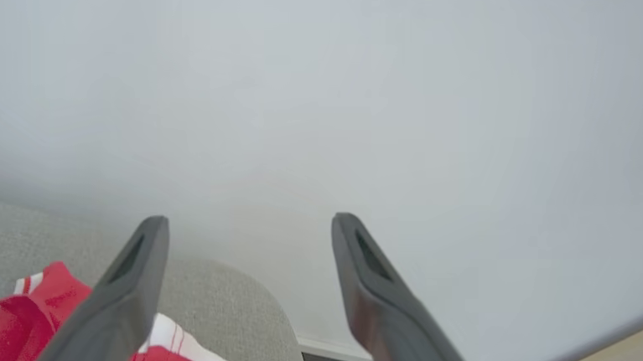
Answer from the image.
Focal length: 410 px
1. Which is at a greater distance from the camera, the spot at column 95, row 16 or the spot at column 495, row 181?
spot at column 495, row 181
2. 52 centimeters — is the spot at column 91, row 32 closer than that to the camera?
Yes.
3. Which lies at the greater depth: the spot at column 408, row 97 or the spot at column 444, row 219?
spot at column 444, row 219
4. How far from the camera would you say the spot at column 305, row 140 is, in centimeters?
40.3
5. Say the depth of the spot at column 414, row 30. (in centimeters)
38.1
